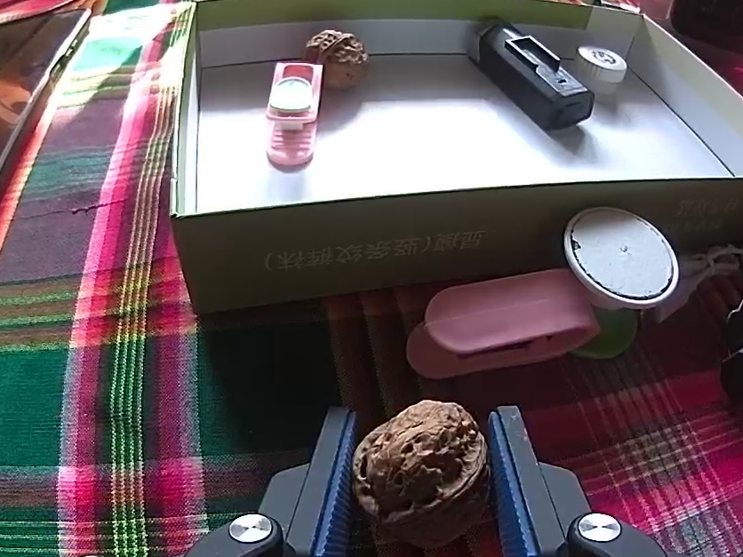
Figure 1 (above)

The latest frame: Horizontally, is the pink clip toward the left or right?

Right.

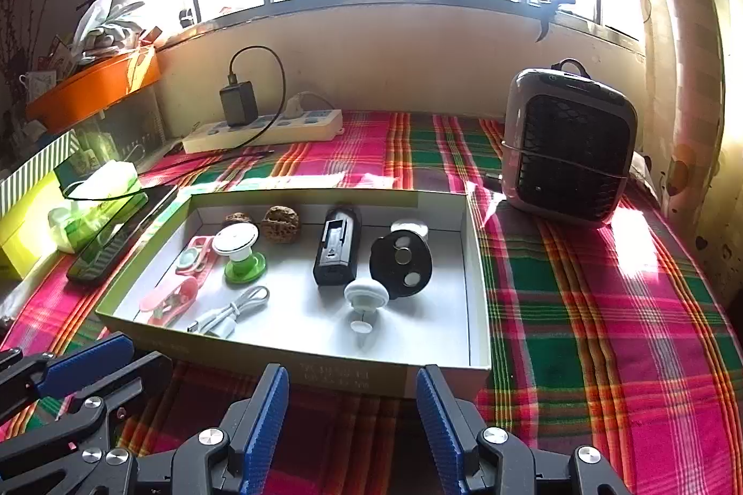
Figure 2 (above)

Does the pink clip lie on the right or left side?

Left.

